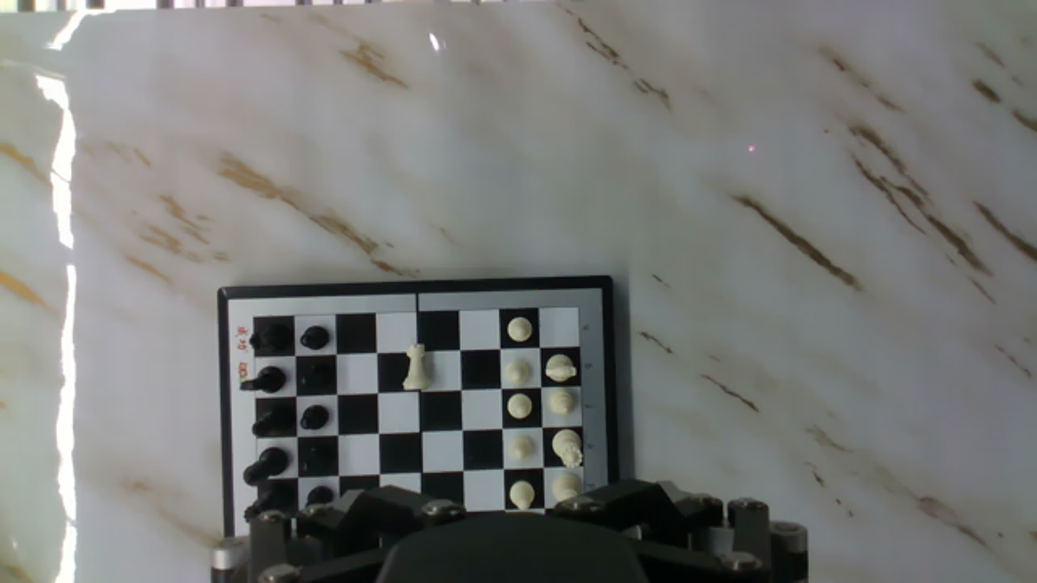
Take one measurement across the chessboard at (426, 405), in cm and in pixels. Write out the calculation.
Physical size ≈ 21.2 cm
Edges: (222, 411), (614, 400)
Size in pixels = √((614 − 222)² + (411 − 400)²) = 392 px
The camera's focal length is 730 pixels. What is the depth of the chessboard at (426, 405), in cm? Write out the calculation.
Depth = focal length × physical size / size in pixels = 730 × 21.2 / 392 = 39.5 cm
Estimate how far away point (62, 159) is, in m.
0.409
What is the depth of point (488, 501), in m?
0.393
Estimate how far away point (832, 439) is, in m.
0.416
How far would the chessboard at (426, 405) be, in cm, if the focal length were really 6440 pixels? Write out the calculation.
Depth = focal length × physical size / size in pixels = 6440 × 21.2 / 392 = 348.3 cm
